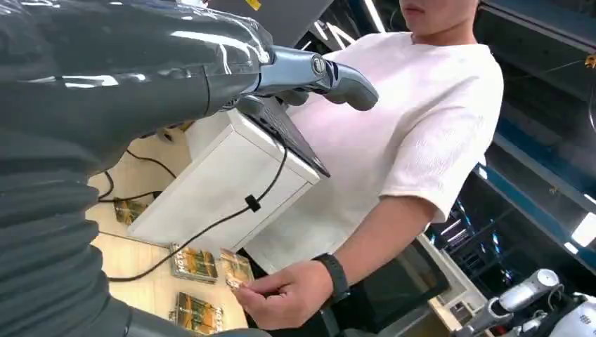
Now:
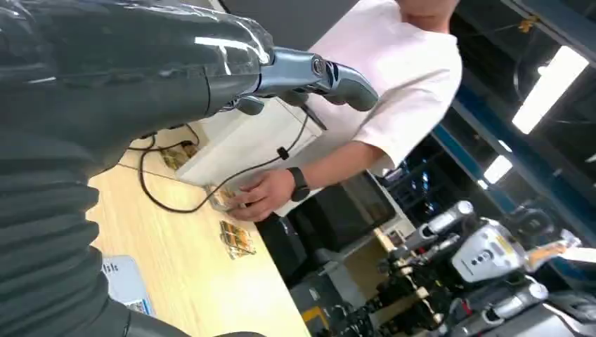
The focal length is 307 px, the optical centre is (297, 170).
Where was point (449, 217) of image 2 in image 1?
[526, 290]
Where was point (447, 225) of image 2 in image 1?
[525, 300]
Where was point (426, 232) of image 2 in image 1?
[497, 309]
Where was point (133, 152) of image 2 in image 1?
hidden
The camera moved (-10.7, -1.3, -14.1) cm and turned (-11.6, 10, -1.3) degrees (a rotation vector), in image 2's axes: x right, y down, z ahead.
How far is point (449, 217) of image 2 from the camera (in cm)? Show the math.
Same point in image 1: (526, 290)
Lens distortion: small
Corrected for the turn = (526, 290) rotated by (11.6, -10, 1.3) degrees = (441, 218)
Shift in x = 441 - 449 = -8 px, too small to triangulate
Depth: about 194.2 cm
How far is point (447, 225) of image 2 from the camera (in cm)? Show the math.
Same point in image 1: (525, 300)
Lens distortion: small
Corrected for the turn = (525, 300) rotated by (11.6, -10, 1.3) degrees = (439, 226)
Shift in x = 439 - 447 = -8 px, too small to triangulate
Depth: about 194.3 cm
